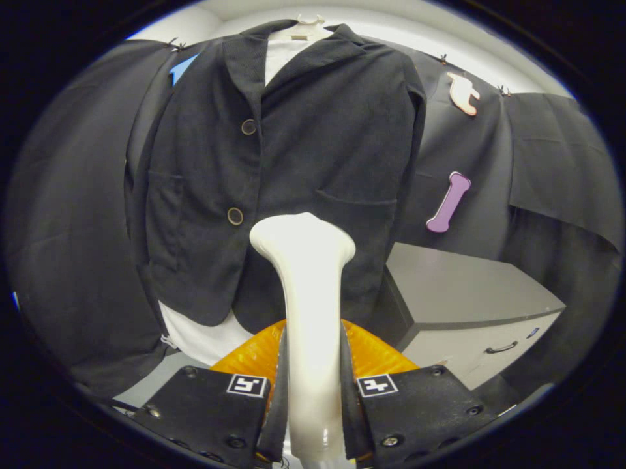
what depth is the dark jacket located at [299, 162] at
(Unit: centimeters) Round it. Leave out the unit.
23
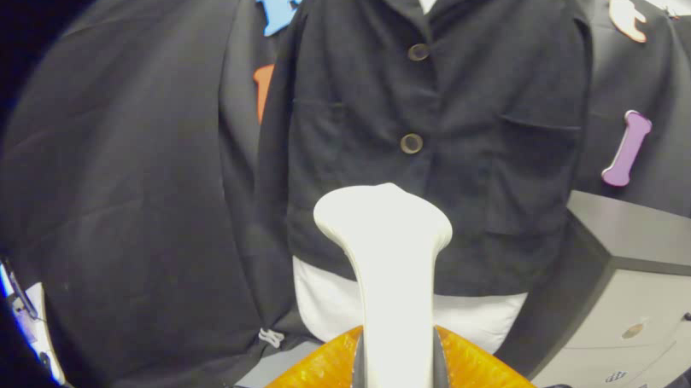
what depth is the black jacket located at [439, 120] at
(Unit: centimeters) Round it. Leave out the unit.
27
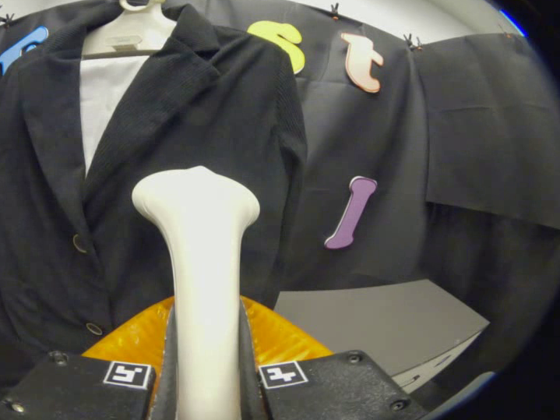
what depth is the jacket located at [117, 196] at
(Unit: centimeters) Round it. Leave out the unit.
19
